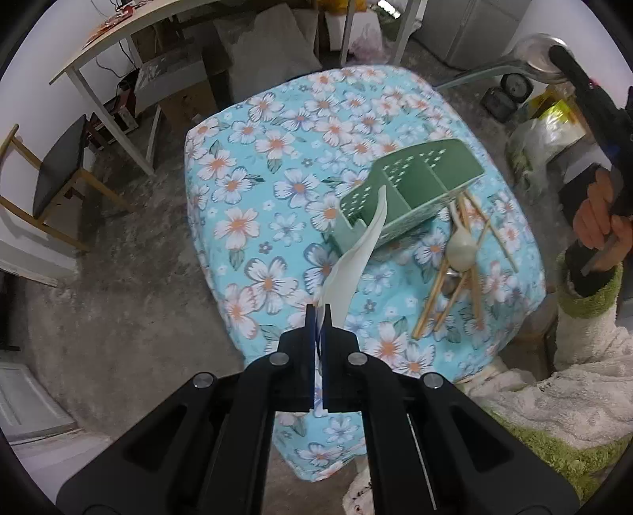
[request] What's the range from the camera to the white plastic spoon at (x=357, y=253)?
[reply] 158 mm
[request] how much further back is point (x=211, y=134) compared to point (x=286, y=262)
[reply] 55 mm
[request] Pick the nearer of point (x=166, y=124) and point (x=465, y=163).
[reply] Point (x=465, y=163)
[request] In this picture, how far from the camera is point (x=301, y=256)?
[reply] 334 mm
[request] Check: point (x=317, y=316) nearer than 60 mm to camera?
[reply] No
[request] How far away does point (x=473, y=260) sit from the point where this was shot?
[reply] 323 mm
